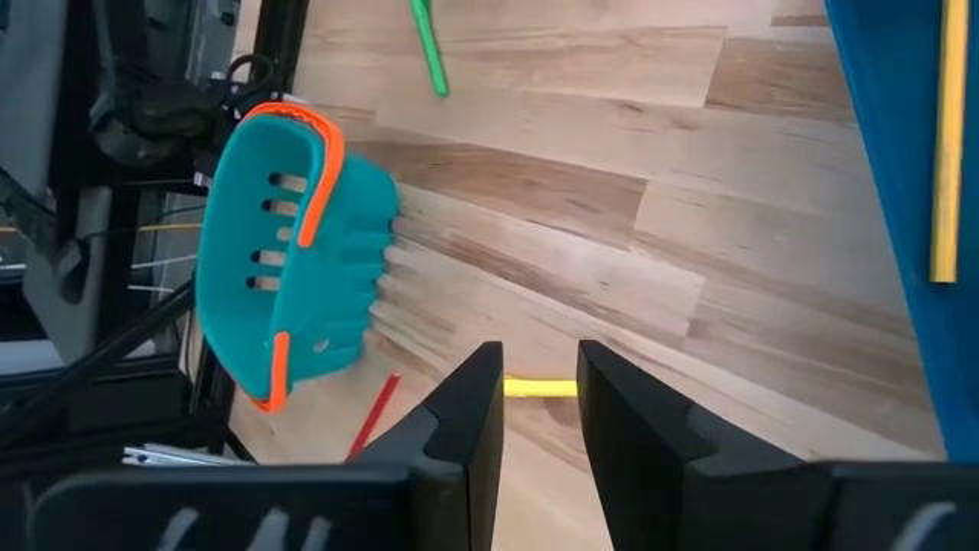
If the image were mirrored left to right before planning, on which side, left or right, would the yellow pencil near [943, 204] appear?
Left.
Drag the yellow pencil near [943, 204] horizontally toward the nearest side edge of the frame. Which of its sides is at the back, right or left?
Left.
